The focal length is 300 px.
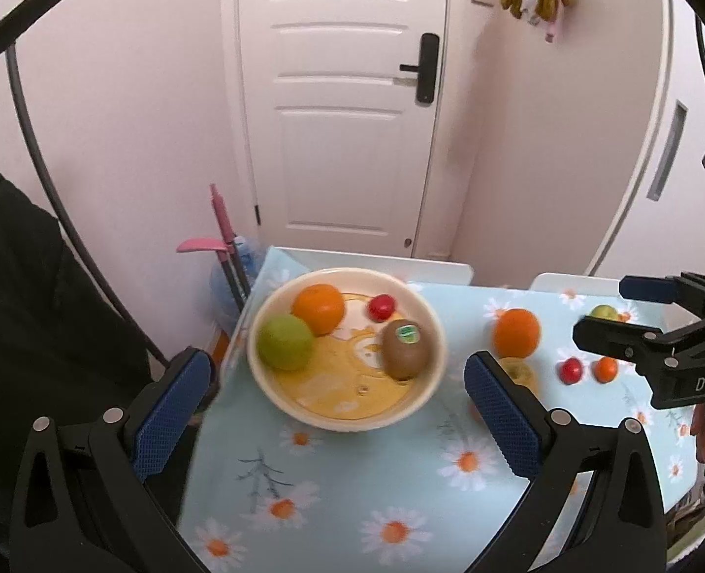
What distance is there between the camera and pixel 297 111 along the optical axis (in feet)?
3.299

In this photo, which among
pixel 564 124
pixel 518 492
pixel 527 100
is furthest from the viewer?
pixel 527 100

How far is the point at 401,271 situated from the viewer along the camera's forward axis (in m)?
0.394

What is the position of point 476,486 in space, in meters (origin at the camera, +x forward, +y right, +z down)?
(0.223, 0.118, 0.190)

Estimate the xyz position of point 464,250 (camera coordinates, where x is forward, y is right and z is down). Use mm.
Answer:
(1231, 482, -147)

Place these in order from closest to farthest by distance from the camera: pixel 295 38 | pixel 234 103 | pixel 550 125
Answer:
pixel 550 125 < pixel 295 38 < pixel 234 103

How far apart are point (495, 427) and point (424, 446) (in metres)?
0.206

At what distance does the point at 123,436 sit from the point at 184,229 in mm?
961

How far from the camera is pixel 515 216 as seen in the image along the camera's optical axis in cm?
77.5

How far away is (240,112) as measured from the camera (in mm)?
997

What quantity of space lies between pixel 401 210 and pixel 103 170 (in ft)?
3.743

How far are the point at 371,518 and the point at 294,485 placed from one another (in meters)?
0.074

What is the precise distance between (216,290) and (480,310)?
81.3cm

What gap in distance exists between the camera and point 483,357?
3.86 inches

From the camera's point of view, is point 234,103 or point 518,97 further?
point 234,103

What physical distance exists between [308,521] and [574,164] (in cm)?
72.5

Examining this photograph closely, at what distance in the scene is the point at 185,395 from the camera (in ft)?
0.281

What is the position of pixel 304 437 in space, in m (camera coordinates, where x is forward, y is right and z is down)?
(0.258, -0.043, 0.143)

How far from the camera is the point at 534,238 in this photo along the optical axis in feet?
2.191

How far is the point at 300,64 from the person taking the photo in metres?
0.870

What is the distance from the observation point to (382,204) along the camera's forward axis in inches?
50.54

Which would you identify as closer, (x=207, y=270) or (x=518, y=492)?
(x=518, y=492)

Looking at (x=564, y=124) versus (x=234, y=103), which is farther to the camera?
(x=234, y=103)
